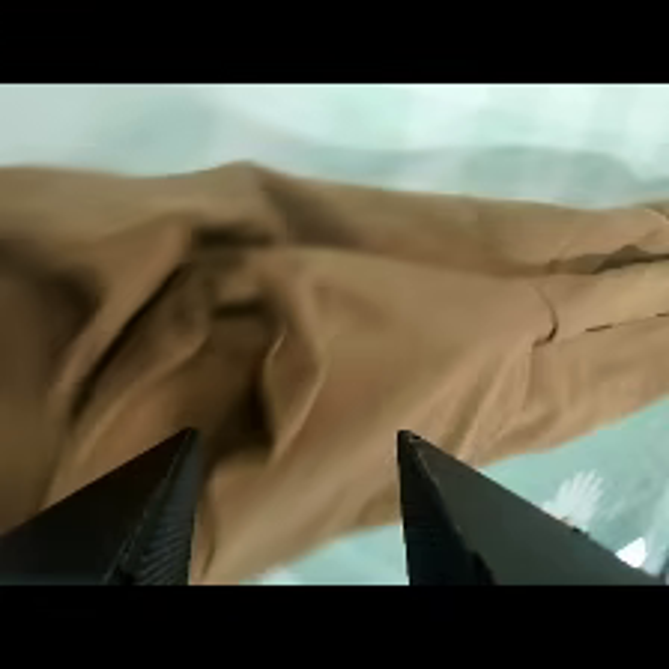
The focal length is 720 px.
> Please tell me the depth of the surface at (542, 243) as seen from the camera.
Approximately 330 mm.
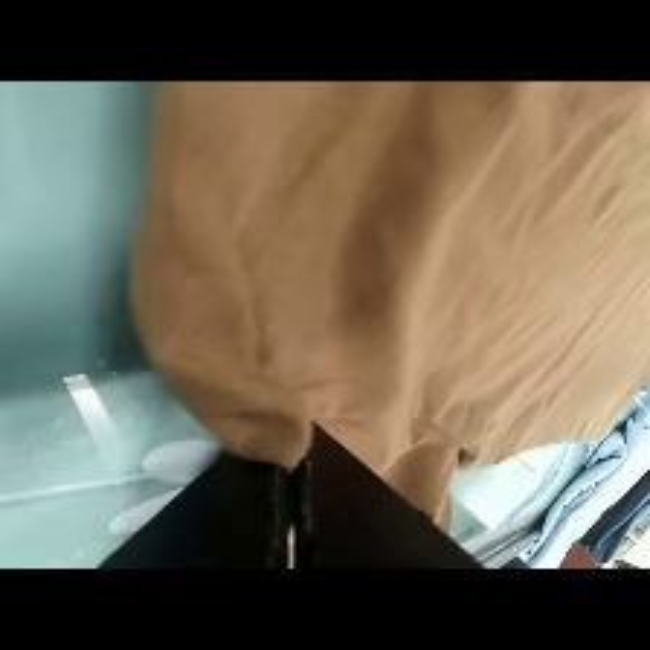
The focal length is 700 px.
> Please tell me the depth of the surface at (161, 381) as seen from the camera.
Approximately 158 mm.
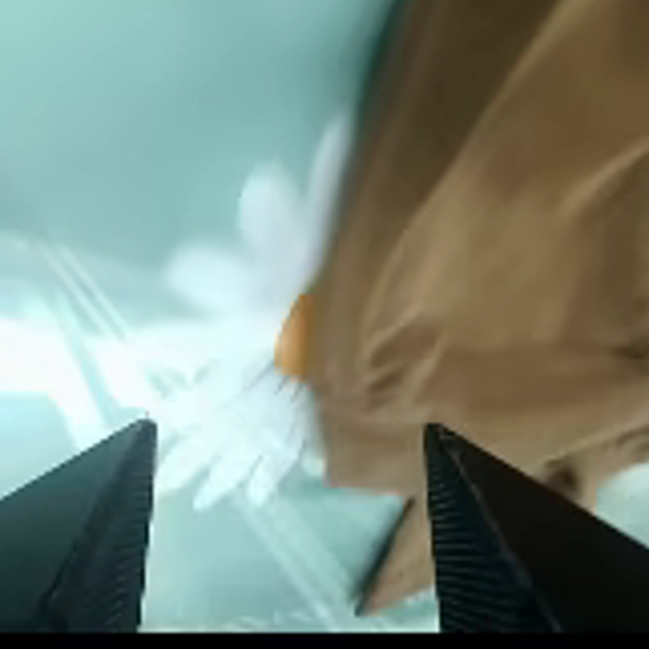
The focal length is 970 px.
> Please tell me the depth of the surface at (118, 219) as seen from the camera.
Approximately 177 mm.
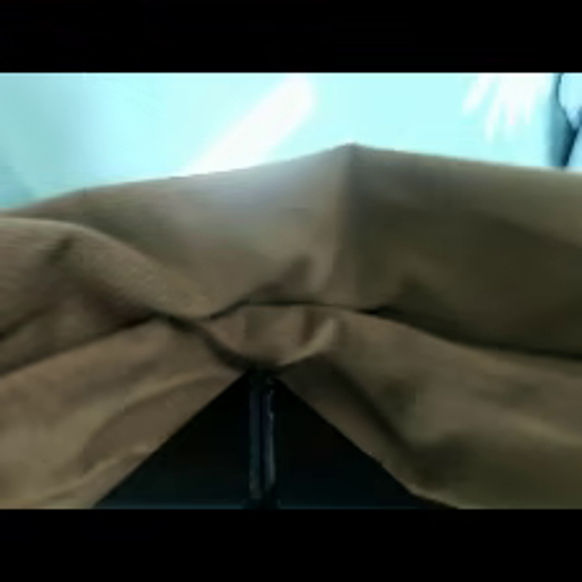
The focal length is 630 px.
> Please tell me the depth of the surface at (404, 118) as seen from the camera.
Approximately 251 mm.
